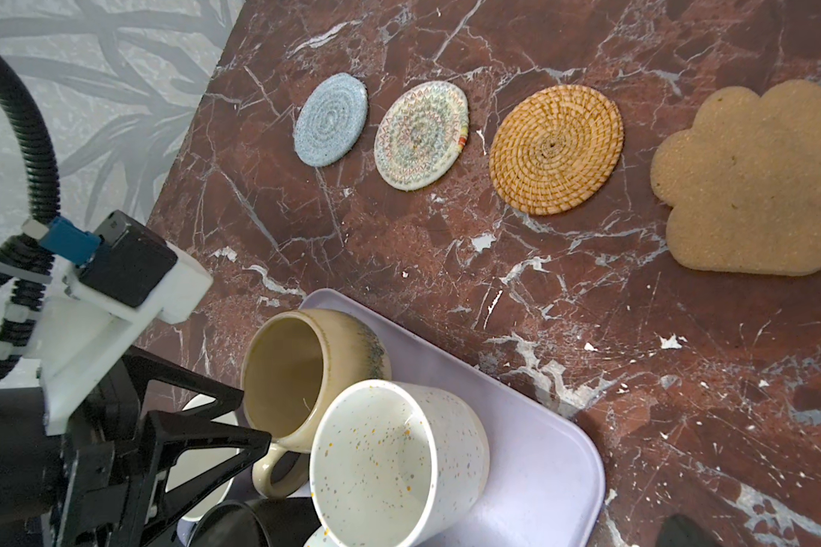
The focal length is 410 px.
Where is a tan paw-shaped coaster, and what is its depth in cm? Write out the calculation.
Pixel: (755, 178)
Opposite edges: (759, 272), (770, 88)
Apparent size = √((770 - 759)² + (272 - 88)²) = 184 px
Real size ≈ 11.6 cm
Depth = focal length × real size / apparent size = 410 × 11.6 / 184 = 25.8 cm
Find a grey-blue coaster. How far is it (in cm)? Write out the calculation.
Pixel: (330, 122)
Opposite edges: (306, 164), (355, 78)
Apparent size = √((355 - 306)² + (164 - 78)²) = 99 px
Real size ≈ 10.6 cm
Depth = focal length × real size / apparent size = 410 × 10.6 / 99 = 43.9 cm
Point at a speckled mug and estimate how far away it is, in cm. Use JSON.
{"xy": [399, 468], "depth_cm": 32.0}
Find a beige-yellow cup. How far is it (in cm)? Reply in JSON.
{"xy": [298, 388], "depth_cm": 33.2}
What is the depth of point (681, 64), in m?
0.302
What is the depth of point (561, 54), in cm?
35.1
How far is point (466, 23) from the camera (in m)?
0.409
